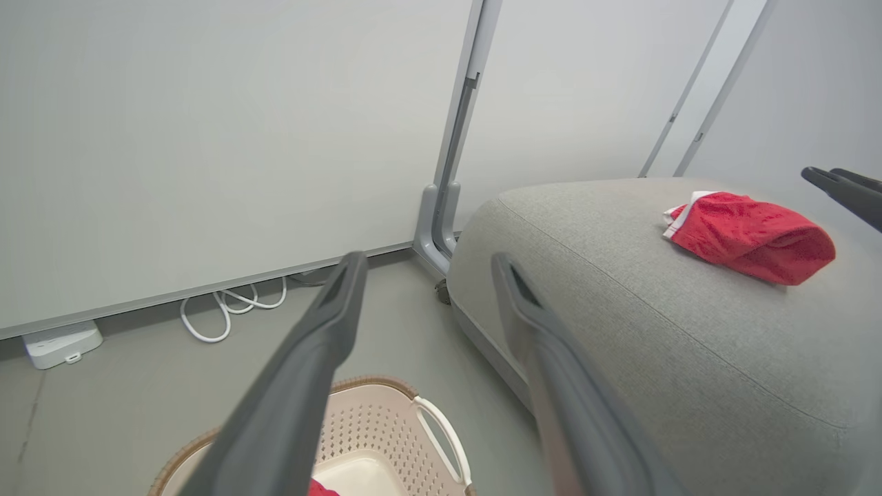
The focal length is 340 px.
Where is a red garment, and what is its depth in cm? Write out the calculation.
Location: (751, 238)
Edges: (740, 272), (764, 202)
Size in the image = sqrt((764 - 740)^2 + (272 - 202)^2) = 74 px
Actual size ≈ 9.5 cm
Depth = focal length * actual size / size in the image = 340 * 9.5 / 74 = 43.6 cm
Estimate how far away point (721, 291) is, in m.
0.400
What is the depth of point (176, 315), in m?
0.640
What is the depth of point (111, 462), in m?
0.419
